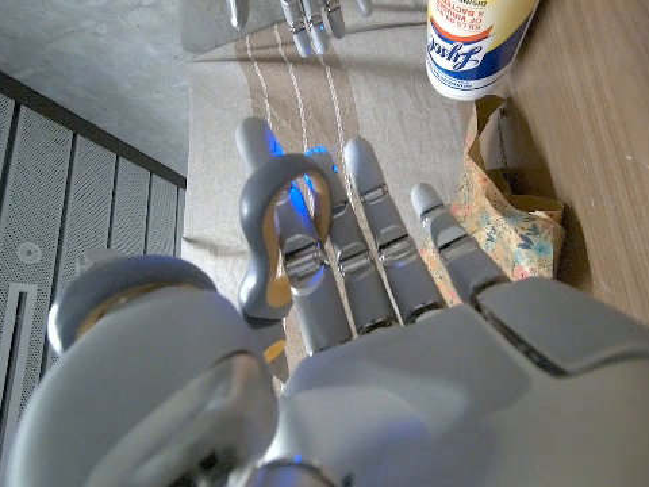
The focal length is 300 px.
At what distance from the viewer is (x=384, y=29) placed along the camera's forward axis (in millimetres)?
883

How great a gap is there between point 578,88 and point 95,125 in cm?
183.0

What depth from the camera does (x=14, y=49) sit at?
110.0 cm

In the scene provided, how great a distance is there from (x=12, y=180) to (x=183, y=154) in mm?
723

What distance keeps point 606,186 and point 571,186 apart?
5.3 centimetres

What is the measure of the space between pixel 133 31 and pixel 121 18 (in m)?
0.047

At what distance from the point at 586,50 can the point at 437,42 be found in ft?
0.468

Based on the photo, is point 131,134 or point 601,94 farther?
point 131,134

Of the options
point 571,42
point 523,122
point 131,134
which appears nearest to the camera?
point 571,42

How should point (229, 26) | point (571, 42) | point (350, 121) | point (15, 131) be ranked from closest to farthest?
point (571, 42) < point (350, 121) < point (229, 26) < point (15, 131)

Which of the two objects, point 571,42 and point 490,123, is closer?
point 571,42

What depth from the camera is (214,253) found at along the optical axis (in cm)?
87.8

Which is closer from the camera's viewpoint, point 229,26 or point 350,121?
point 350,121

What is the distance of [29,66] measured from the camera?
1166 mm

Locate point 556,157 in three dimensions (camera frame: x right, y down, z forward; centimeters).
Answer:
(23.3, -7.9, 29.4)

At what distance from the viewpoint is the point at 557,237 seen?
0.878 feet

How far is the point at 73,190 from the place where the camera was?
1367 mm

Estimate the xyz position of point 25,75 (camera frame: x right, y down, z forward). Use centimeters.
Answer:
(-112.1, -57.9, 120.0)

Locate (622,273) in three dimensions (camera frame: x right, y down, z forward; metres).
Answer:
(0.223, 0.021, 0.214)

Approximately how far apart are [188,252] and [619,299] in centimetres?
92.9

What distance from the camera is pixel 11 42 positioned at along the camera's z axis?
1076 mm

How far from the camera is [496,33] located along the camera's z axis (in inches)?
11.10

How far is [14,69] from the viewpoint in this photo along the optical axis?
1.175 meters
